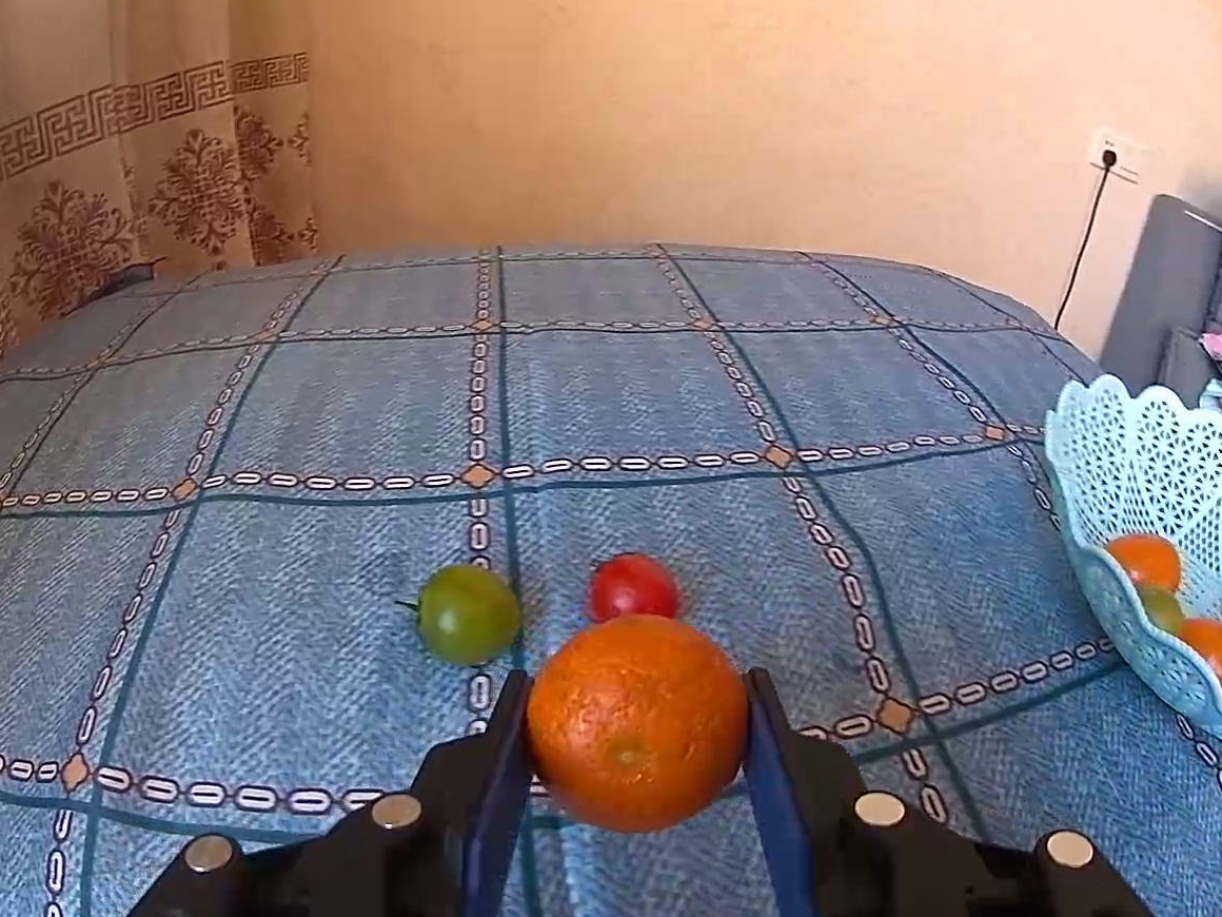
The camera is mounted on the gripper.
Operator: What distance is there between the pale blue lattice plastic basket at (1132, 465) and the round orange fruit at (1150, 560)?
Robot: 9.1 cm
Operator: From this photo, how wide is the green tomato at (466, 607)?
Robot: 3.0 cm
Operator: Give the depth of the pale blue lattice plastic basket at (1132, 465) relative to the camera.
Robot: 25.6 cm
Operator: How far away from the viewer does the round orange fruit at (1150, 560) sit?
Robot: 19.3 cm
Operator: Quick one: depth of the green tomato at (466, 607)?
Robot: 17.4 cm
